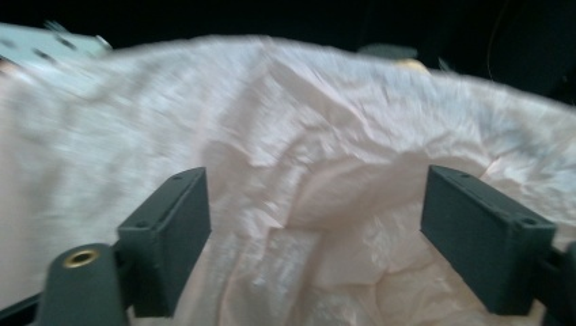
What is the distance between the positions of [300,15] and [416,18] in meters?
0.58

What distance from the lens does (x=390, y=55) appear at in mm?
1495

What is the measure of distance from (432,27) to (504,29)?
0.28 metres

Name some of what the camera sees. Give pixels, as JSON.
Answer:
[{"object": "crumpled film", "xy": [319, 204]}]

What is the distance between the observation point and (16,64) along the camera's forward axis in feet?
0.72

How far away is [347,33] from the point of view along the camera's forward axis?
132.9 cm

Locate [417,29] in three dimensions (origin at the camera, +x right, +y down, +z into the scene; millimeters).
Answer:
(628, -645, 1417)

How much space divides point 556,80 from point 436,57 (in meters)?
0.48

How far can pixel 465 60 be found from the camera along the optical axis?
1399mm

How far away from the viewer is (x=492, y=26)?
1242mm

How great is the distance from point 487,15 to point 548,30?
22.6cm

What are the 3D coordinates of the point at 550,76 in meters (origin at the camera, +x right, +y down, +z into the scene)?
(1.121, -0.366, 1.249)

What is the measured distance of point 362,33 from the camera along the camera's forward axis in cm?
135.6

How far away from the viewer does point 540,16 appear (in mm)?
1152

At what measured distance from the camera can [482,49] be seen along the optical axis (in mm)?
1322
